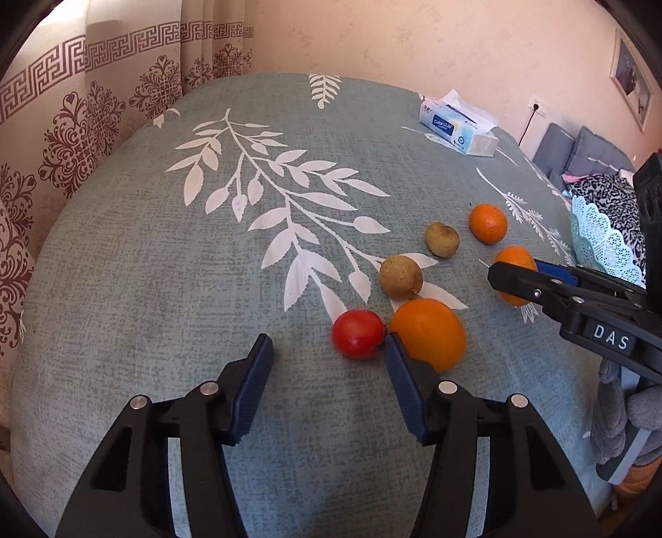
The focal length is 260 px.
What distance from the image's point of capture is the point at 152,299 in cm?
12.4

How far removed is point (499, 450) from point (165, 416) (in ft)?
0.348

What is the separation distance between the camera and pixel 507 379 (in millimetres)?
128

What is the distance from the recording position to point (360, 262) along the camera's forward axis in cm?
17.1

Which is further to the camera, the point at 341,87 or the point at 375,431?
the point at 341,87

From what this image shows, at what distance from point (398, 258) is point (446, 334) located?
2.16 inches

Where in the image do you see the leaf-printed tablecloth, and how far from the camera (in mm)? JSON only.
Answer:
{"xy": [207, 290], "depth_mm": 139}

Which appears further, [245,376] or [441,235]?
[441,235]

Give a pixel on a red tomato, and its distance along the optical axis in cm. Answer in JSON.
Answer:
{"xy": [358, 334], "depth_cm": 12.0}

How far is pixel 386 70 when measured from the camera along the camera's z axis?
0.832 meters

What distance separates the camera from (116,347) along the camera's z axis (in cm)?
9.8

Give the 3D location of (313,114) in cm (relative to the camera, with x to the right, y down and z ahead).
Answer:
(-2.2, -22.8, 31.6)

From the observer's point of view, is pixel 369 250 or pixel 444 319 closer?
pixel 444 319

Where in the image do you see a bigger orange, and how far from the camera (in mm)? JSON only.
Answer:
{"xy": [428, 333], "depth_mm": 115}

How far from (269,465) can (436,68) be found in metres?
1.350

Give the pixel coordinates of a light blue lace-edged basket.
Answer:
[600, 240]

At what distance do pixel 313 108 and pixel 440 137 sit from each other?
21.3 cm

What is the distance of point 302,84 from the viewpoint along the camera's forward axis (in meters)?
0.380

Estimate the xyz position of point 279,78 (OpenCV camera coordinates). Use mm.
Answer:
(-95, -379, 382)

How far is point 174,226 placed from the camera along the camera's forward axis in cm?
16.0

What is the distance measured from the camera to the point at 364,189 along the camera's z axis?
221 millimetres
